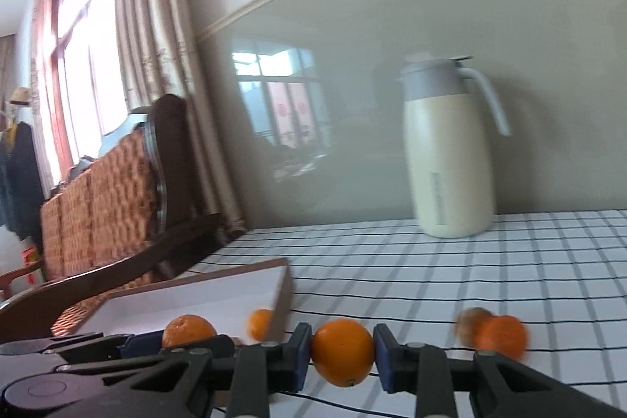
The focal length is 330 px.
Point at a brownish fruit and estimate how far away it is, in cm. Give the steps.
Pixel: (469, 320)
Edges: (460, 344), (480, 307)
Size in pixels = √((480 - 460)² + (344 - 307)²) = 42 px
Actual size ≈ 3.5 cm
Distance = focal length · actual size / size in pixels = 330 · 3.5 / 42 = 27.5 cm
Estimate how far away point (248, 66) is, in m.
0.660
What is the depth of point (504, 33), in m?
0.423
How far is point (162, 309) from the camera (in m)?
0.447
